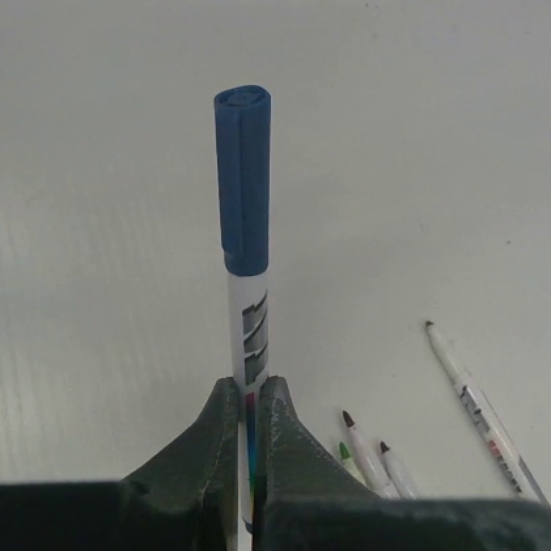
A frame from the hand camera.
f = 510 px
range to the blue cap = 4 in
